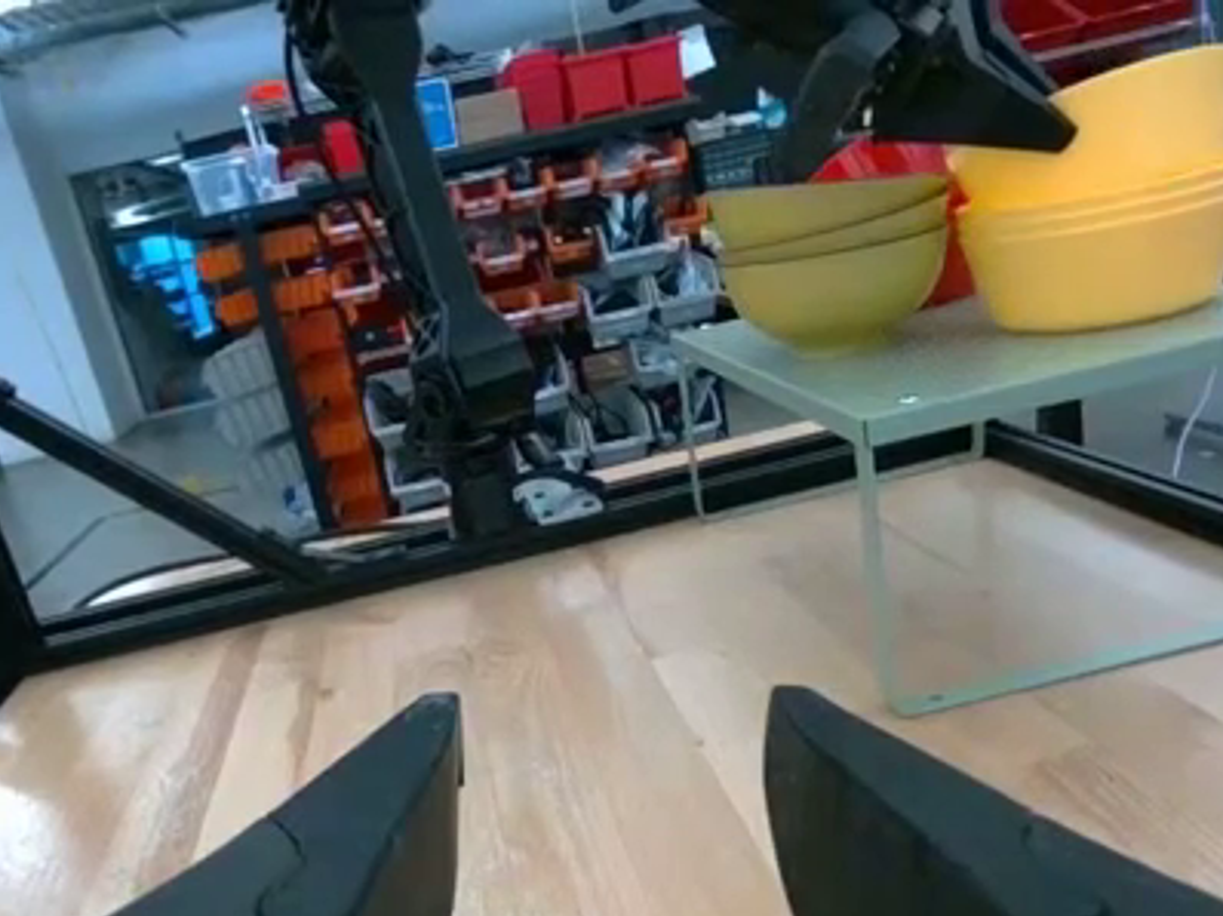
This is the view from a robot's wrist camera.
Q: Relative to the yellow mini bowl seen at <923, 216>, is the camera's pointing error a rightward one?
A: No
Q: Which way does the yellow mini bowl seen at <923, 216> travel if it's shoved inward, toward the photo's middle, left or right?
A: Left
